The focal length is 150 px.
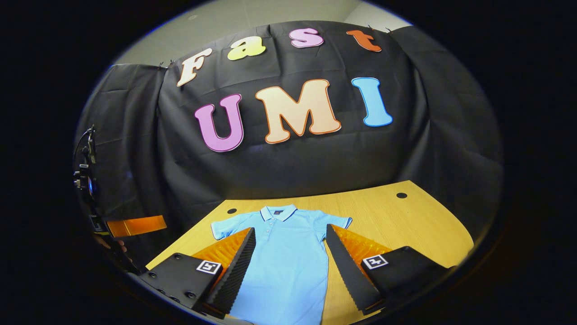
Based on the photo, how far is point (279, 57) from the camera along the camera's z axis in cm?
52.6

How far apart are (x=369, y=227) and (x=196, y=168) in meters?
0.882

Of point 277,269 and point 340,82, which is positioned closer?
point 277,269

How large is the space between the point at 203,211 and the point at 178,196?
0.781 feet

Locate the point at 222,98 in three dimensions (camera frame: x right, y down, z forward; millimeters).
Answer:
(-337, -387, 598)

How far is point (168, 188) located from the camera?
745mm

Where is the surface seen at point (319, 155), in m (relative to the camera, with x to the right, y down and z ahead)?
(0.140, -0.059, 0.651)

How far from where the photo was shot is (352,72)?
0.518 m

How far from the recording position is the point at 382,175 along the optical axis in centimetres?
64.2

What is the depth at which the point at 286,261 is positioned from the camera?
0.324 meters

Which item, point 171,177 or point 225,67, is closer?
point 225,67

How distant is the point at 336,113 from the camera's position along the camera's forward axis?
592mm

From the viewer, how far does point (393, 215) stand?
39.1 centimetres

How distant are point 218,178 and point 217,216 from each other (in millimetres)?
244

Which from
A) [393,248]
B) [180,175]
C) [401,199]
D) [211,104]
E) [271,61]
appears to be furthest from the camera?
[180,175]

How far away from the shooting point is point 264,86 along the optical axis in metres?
0.576

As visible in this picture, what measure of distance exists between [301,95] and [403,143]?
0.595 meters

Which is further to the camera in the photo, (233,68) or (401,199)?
(233,68)

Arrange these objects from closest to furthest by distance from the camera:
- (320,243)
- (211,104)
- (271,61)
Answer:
(320,243)
(271,61)
(211,104)

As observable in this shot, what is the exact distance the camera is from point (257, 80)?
1.864ft

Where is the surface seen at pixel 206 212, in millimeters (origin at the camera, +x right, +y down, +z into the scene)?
(-520, 327, 760)

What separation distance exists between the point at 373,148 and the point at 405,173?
0.297 m

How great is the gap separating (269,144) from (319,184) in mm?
323
